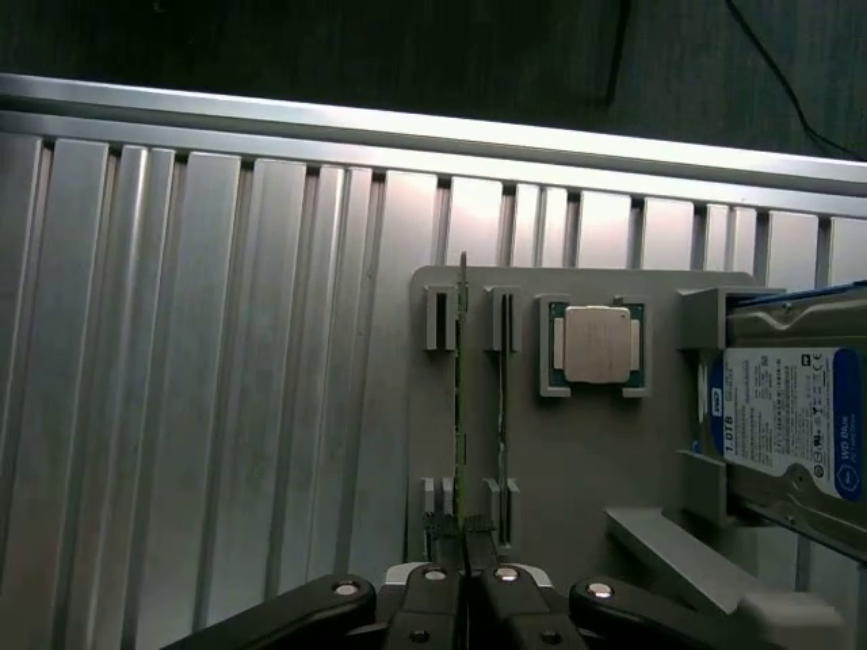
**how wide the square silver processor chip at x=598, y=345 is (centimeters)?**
around 3.8 centimeters

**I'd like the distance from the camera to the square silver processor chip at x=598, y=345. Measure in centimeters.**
around 30.2 centimeters

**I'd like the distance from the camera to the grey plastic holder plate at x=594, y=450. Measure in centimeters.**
around 31.3 centimeters

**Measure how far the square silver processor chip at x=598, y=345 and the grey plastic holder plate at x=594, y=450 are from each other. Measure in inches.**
around 2.5 inches

